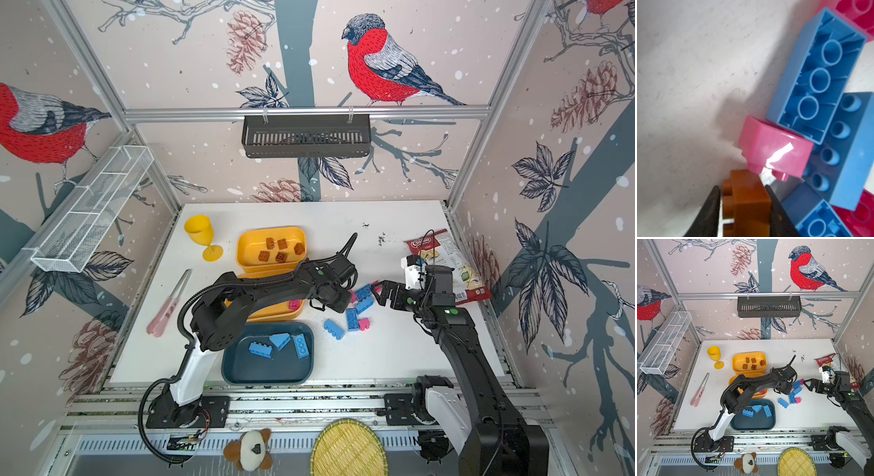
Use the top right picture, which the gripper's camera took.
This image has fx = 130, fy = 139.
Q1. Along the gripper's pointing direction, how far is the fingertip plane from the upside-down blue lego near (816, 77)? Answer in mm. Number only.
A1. 19

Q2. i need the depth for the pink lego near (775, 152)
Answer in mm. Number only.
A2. 66

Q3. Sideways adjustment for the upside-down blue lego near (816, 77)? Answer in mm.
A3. 46 to the right

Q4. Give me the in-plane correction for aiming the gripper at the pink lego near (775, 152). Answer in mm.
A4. 17 to the right; 43 up

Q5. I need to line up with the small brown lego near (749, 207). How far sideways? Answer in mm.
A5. 4 to the right

